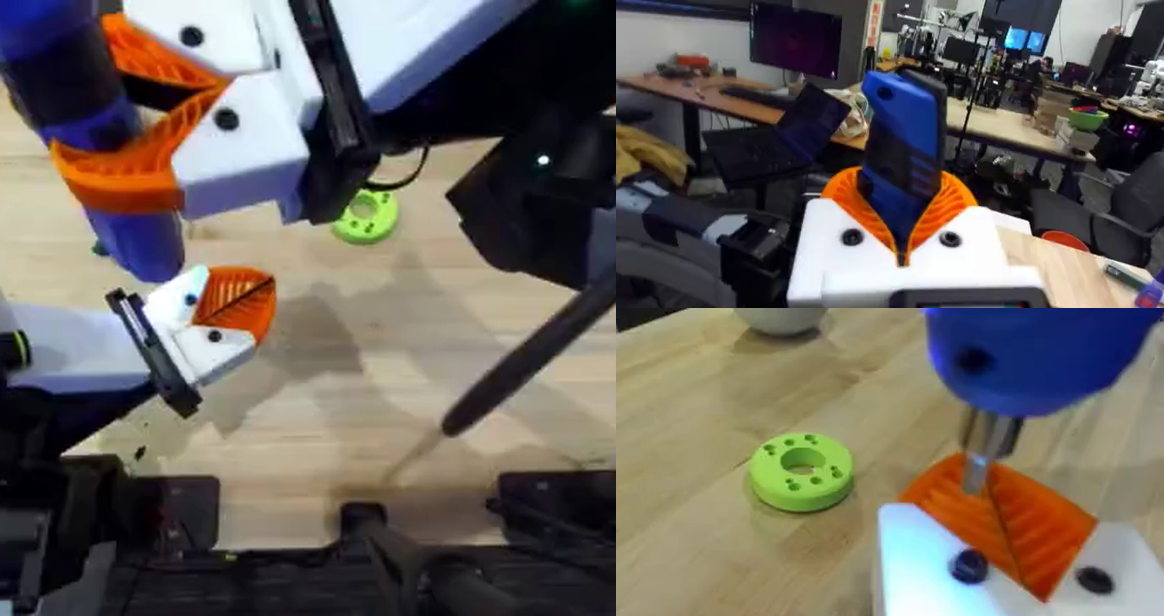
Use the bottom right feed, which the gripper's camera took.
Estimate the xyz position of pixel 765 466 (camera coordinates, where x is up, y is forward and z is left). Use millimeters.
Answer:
(-3, 411, 104)

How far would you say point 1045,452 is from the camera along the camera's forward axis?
503 millimetres

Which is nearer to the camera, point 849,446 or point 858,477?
point 858,477

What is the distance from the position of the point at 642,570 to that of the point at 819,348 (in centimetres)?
38.2

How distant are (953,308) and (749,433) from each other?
0.43 meters

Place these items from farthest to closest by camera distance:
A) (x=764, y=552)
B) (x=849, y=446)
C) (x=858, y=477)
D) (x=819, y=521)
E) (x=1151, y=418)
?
(x=1151, y=418), (x=849, y=446), (x=858, y=477), (x=819, y=521), (x=764, y=552)

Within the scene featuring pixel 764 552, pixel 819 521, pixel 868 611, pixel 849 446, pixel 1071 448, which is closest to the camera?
pixel 868 611

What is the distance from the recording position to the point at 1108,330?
7.2cm

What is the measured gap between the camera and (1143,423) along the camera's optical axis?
56.6cm

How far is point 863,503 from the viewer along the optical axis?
0.42 metres

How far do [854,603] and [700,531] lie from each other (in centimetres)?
13.3

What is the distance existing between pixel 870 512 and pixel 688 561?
144mm

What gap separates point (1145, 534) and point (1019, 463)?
0.12 m

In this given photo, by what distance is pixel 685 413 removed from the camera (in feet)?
1.63

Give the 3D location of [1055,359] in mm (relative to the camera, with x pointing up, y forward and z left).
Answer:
(15, 75, -24)

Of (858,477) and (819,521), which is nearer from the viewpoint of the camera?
(819,521)

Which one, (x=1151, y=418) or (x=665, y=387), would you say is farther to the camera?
(x=1151, y=418)

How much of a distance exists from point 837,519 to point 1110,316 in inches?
13.57

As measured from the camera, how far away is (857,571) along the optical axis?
36.2 centimetres

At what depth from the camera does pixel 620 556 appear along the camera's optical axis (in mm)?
348

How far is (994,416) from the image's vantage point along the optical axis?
0.297ft

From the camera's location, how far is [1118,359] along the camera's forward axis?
7.8 cm

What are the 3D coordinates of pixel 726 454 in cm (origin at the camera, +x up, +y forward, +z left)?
(0.6, 45.0, 15.2)
